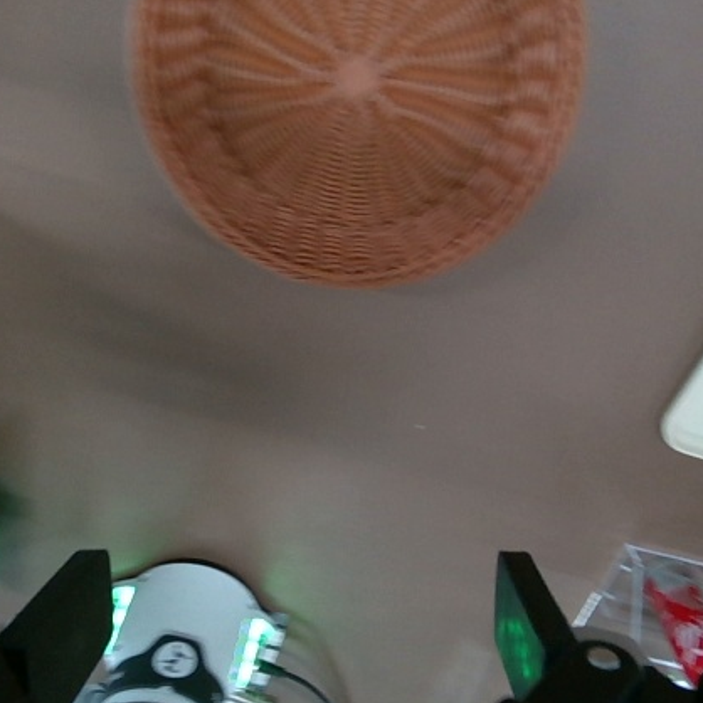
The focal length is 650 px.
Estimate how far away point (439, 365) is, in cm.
58.6
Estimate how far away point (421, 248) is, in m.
0.493
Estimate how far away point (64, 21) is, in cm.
46.6
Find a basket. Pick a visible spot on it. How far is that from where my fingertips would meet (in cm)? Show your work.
Where the fingertips would meet: pixel (309, 561), depth ≈ 16.3 cm
Basket: pixel (359, 103), depth ≈ 47.0 cm
Ahead = object depth - fingertip depth = 47.0 - 16.3 = 30.7 cm
Right of the fingertips ≈ 1.3 cm
Down from the fingertips ≈ -23.2 cm
Straight-line distance = sqrt(ahead^2 + right^2 + down^2) = sqrt(30.7^2 + 1.3^2 + (-23.2)^2) = 38.5 cm
